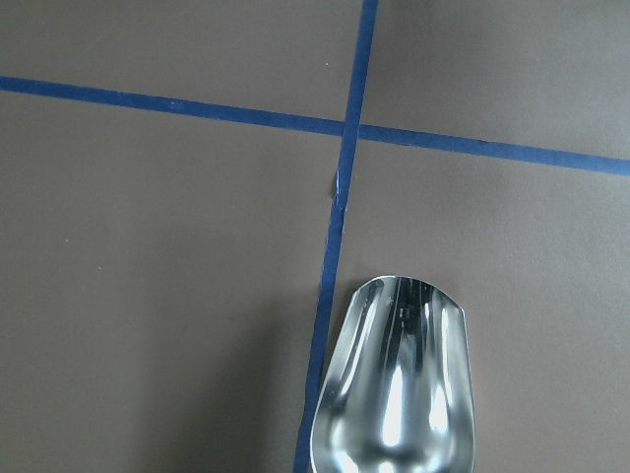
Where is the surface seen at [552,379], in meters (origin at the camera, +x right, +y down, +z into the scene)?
(0.159, 0.097, 0.305)

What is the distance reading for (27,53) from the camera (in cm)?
31.5

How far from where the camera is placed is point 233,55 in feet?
1.015

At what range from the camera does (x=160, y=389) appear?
0.315 meters

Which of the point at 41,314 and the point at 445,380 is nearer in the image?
the point at 445,380

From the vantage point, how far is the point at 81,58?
31.3cm

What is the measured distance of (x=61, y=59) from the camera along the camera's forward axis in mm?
314

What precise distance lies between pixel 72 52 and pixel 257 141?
0.468ft

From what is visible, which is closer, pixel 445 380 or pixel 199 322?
pixel 445 380

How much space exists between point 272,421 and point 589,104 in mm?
301

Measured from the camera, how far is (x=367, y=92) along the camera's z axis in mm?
306

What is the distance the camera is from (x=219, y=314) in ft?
1.025

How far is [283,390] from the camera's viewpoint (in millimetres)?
312

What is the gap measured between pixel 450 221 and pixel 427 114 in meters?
0.073

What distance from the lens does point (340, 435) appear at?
11.42 inches

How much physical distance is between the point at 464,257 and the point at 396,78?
0.129 metres

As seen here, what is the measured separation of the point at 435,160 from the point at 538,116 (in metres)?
0.074

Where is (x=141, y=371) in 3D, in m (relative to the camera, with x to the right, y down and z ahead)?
(-0.121, 0.095, 0.315)

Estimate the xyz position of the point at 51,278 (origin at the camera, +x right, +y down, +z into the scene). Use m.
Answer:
(-0.184, 0.030, 0.316)

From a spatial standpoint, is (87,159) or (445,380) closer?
(445,380)

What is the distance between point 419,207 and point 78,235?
235 millimetres
